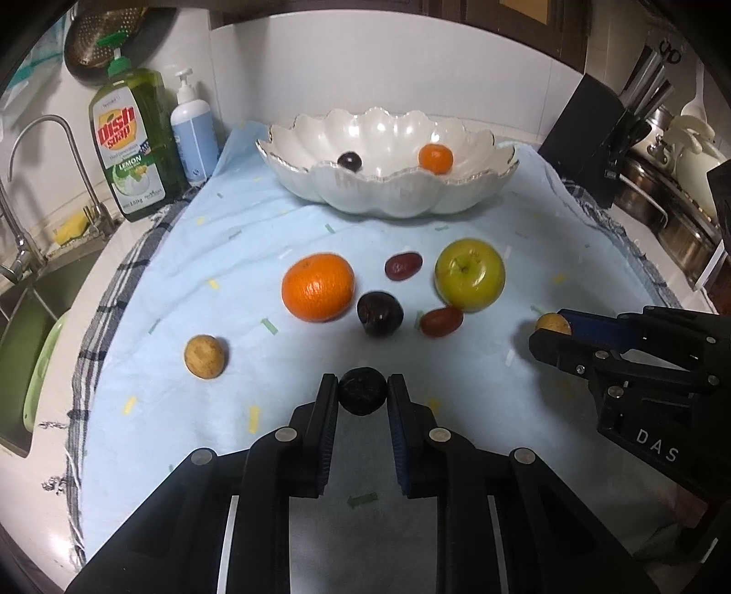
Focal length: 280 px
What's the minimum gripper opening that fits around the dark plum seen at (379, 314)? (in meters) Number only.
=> 0.026
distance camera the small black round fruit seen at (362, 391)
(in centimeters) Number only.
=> 11.2
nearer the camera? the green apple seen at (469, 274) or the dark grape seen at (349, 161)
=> green apple
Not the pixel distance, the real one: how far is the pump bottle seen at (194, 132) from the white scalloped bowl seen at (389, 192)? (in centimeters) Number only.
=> 29.2
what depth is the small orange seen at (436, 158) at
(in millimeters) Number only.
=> 298
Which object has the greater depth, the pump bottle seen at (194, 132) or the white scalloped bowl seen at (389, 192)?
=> pump bottle
